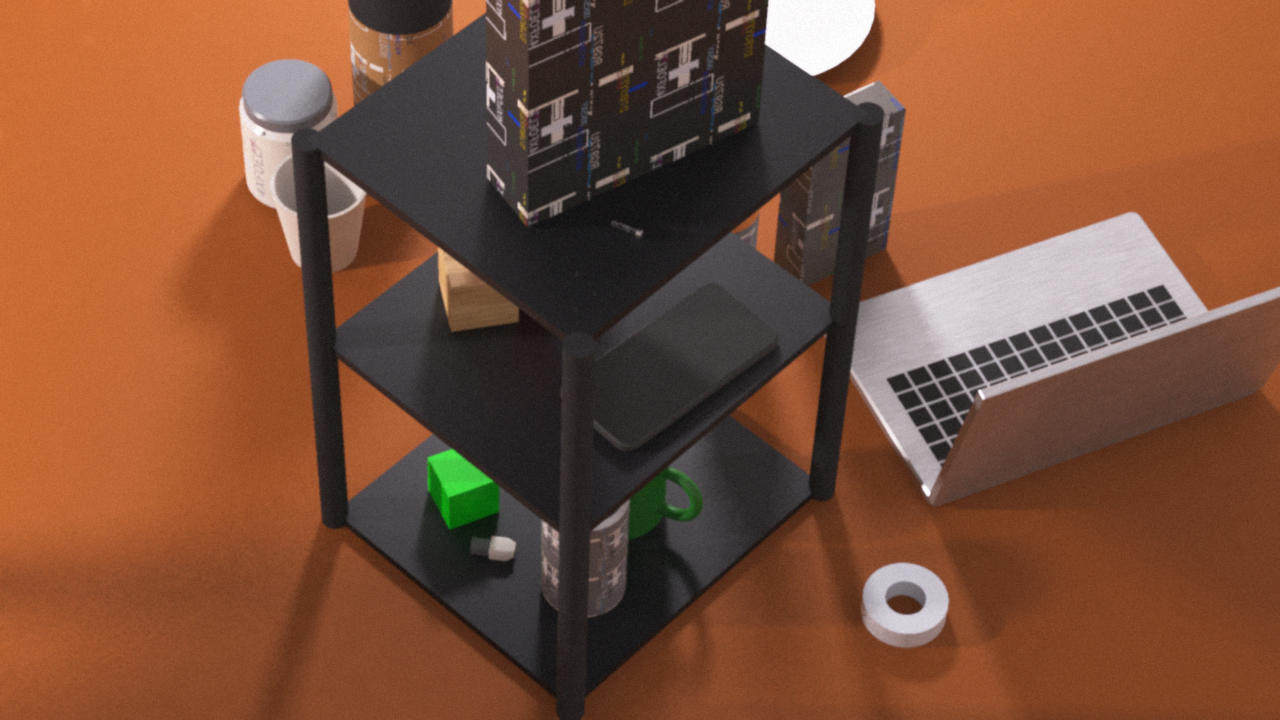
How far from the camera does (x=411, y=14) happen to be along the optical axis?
2608 mm

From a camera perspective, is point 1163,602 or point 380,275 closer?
point 1163,602

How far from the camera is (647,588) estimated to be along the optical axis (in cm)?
245.9

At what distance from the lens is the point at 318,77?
2.651 meters

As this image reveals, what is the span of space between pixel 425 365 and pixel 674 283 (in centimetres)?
20.2

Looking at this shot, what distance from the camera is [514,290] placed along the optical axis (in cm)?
208.1

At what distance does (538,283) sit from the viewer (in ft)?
6.844

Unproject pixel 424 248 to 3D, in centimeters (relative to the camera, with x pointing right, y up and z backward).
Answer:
(-18.3, 9.5, -268.3)

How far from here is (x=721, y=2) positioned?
2063mm

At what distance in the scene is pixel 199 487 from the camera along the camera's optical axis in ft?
8.261

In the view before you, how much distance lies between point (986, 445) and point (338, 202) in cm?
60.6

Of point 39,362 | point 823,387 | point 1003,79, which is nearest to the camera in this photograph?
point 823,387

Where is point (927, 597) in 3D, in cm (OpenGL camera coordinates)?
(22.3, -18.4, -244.9)

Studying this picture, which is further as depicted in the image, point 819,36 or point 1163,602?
point 819,36

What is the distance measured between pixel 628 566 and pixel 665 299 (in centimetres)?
23.6

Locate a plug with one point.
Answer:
(494, 548)

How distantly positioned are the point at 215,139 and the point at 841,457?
63.1 cm

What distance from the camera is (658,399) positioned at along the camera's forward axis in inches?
90.23
